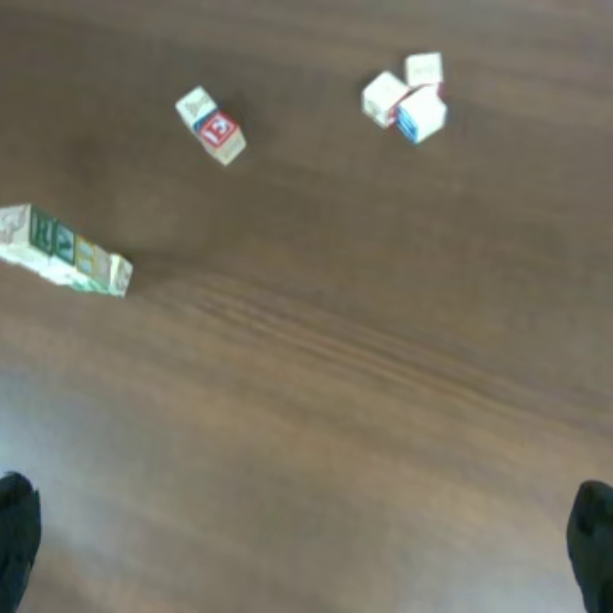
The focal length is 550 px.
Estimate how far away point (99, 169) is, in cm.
55.2
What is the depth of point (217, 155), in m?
0.52
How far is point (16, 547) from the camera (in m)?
0.09
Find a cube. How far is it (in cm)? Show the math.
Position in the image: (387, 91)
Endpoints: (369, 117), (399, 82)
Span in the image = √((399 − 369)² + (117 − 82)²) = 46 px
Actual span ≈ 4.0 cm
Distance from the camera = focal length × actual span ÷ span in the image = 550 × 4.0 ÷ 46 = 47.8 cm
